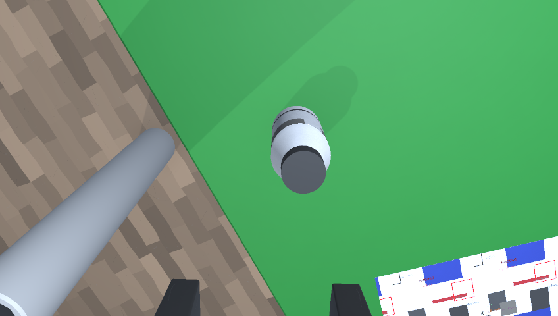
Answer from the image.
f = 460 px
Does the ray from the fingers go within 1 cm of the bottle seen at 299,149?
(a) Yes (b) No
b
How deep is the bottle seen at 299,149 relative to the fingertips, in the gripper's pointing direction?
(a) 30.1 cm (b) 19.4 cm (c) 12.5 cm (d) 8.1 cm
b
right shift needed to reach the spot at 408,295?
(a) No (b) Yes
b
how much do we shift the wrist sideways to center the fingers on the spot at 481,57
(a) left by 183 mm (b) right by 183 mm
b
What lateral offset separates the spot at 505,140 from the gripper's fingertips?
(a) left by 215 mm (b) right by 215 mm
b
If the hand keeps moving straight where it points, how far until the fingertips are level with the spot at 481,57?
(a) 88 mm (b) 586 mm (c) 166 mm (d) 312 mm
d
